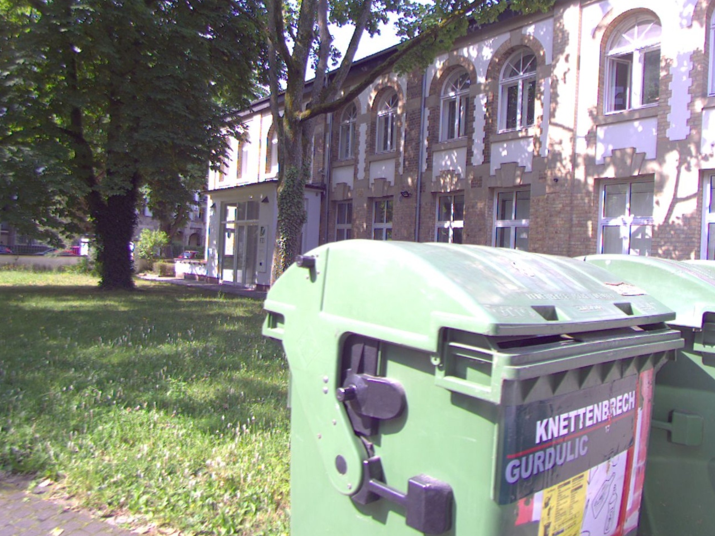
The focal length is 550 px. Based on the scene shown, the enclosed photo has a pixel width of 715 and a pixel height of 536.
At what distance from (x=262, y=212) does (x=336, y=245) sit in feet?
11.0

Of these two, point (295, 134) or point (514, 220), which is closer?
point (295, 134)

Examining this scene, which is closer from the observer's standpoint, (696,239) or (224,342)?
(224,342)

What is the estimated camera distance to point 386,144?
18.9 metres

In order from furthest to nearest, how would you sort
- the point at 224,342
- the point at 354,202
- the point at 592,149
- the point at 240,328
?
1. the point at 354,202
2. the point at 592,149
3. the point at 240,328
4. the point at 224,342

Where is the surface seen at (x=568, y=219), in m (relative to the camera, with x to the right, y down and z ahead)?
(5.05, -1.12, 13.13)

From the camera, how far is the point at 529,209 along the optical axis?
14943 mm

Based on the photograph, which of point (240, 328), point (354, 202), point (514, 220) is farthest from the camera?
point (354, 202)

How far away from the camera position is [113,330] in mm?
8973

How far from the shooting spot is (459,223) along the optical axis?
18.8 meters

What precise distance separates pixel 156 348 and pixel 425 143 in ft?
39.6

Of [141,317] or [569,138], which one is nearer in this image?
[141,317]

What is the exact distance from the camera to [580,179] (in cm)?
1293

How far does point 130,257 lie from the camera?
52.4 feet

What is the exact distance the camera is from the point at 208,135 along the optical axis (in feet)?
47.9

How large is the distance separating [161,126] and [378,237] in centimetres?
794

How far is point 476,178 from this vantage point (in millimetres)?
15517

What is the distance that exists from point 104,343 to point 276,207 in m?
12.9

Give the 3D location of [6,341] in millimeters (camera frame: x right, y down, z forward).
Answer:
(-4953, 989, 7773)

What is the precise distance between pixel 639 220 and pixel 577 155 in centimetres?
203

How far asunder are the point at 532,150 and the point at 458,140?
126 inches

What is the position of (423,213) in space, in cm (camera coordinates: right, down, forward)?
(206, -164, 1693)

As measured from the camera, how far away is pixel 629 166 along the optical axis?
11980 mm
